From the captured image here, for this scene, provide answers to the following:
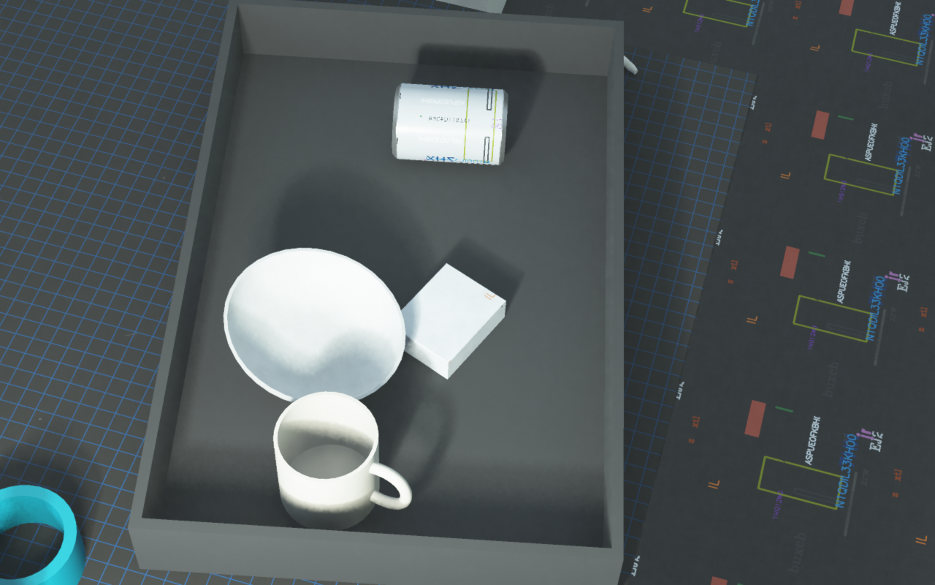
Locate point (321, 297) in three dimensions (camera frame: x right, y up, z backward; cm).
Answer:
(-13.4, -0.5, -151.8)

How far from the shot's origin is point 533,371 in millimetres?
1525

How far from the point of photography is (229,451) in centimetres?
146.7

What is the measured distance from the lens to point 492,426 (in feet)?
4.89

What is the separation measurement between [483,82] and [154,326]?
43.6 centimetres

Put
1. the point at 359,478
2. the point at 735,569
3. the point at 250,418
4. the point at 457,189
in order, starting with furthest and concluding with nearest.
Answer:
the point at 735,569
the point at 457,189
the point at 250,418
the point at 359,478

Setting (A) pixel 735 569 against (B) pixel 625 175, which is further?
(A) pixel 735 569

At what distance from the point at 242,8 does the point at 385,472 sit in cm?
56.0

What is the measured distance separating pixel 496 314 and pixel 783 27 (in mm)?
1714

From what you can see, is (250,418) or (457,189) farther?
(457,189)

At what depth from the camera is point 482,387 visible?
4.964 ft

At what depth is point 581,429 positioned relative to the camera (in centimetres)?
149.1

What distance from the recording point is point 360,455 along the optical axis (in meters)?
1.46

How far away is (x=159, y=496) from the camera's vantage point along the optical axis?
4.662ft

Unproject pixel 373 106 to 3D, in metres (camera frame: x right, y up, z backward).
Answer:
(-0.096, 0.190, -1.704)

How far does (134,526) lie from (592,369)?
442mm

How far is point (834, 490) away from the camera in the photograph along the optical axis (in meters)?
2.52
